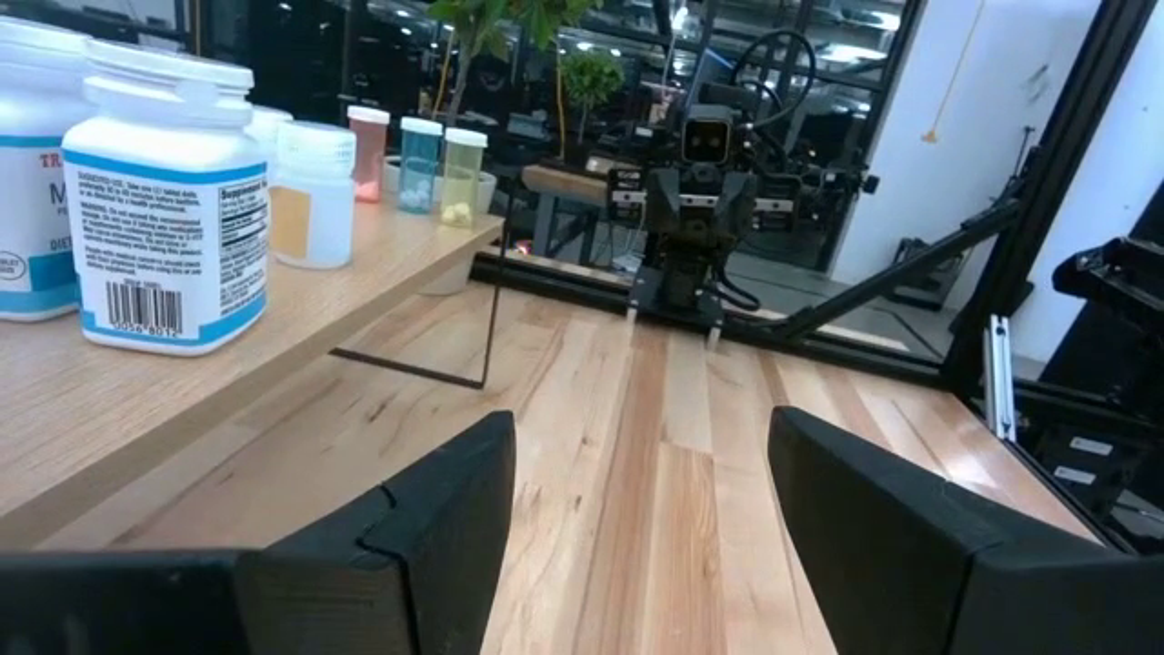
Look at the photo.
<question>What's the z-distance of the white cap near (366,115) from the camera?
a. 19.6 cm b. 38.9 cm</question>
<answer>b. 38.9 cm</answer>
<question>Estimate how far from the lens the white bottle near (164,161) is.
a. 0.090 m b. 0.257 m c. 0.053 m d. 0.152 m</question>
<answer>d. 0.152 m</answer>
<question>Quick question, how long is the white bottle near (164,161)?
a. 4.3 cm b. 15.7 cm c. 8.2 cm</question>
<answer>c. 8.2 cm</answer>
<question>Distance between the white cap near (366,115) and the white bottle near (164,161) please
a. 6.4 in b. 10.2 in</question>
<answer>b. 10.2 in</answer>
